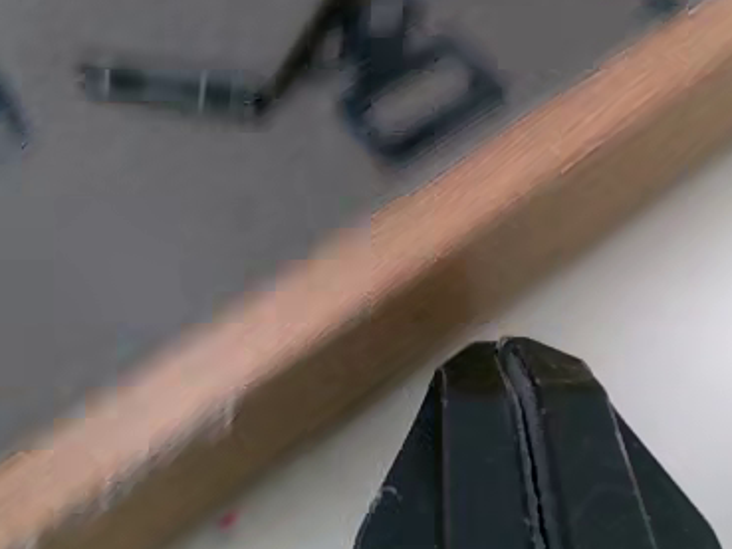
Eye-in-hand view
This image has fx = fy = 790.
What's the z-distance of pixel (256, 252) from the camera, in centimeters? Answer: Roughly 10.1 cm.
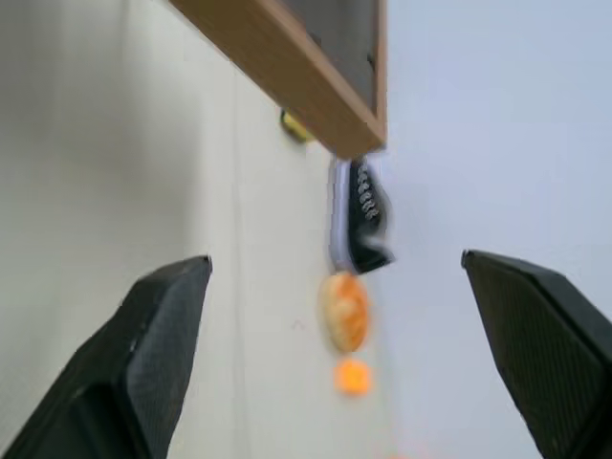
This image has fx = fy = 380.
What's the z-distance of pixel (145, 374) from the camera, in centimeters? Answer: Roughly 6.2 cm.
